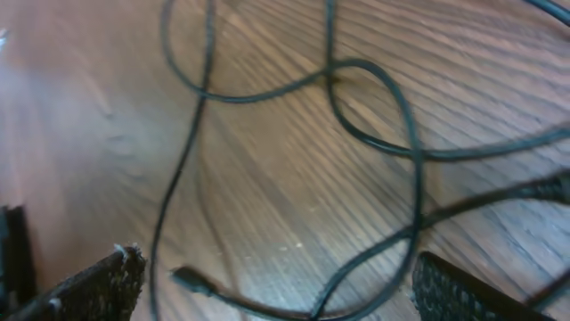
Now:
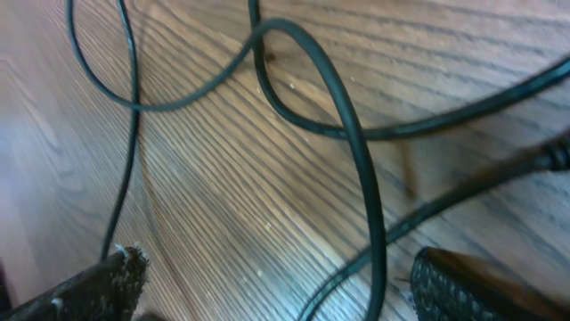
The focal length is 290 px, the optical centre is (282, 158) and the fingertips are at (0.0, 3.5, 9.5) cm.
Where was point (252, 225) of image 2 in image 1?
[299, 207]
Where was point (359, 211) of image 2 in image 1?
[390, 208]
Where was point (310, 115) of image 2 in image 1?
[365, 131]
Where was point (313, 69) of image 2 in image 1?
[372, 97]
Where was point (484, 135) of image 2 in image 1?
[492, 168]
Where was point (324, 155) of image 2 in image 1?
[369, 162]
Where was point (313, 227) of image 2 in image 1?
[351, 215]
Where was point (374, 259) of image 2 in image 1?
[413, 235]
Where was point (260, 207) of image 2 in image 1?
[308, 195]
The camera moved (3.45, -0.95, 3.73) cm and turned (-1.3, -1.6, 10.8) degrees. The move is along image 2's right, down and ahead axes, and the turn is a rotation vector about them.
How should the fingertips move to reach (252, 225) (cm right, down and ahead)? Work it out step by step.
Match in image 1: (299, 207)
Lens distortion: small
Corrected for the turn = (299, 207) rotated by (1.3, 1.6, -10.8) degrees = (315, 196)
Parallax in x = 315 − 252 = 63 px
Pixels from centre = 315 − 282 = 33 px
Depth = (focal length × move right − pixels from centre × move ahead) / parallax = (290 × 3.45 − 33 × 3.73) / 63 = (1000.5 − 123.09) / 63 = 877.41 / 63 = 13.9 cm
Right of the camera = (x − centre x) × depth / focal length = (252 − 282) × 13.9 / 290 = -1.4 cm
Down from the camera = (y − centre y) × depth / focal length = (225 − 158) × 13.9 / 290 = 3.2 cm
From the fingertips = (right, down, depth) − fingertips = (-1.4, 3.2, 13.9) − (0.0, 3.5, 9.5) = (-1.4, -0.3, 4.4) cm
If I closed now, would that point be between the fingertips? no
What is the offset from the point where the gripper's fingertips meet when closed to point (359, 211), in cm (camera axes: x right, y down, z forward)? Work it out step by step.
Match in image 1: (390, 208)
Lens distortion: small
Corrected for the turn = (390, 208) rotated by (1.3, 1.6, -10.8) degrees = (406, 180)
Parallax in x = 406 − 359 = 47 px
Pixels from centre = 406 − 282 = 124 px
Depth = (focal length × move right − pixels from centre × move ahead) / parallax = (290 × 3.45 − 124 × 3.73) / 47 = (1000.5 − 462.52) / 47 = 537.98 / 47 = 11.4 cm
Right of the camera = (x − centre x) × depth / focal length = (359 − 282) × 11.4 / 290 = 3.0 cm
Down from the camera = (y − centre y) × depth / focal length = (211 − 158) × 11.4 / 290 = 2.1 cm
From the fingertips = (right, down, depth) − fingertips = (3.0, 2.1, 11.4) − (0.0, 3.5, 9.5) = (3.0, -1.4, 1.9) cm
If I closed now, would that point be between the fingertips? no
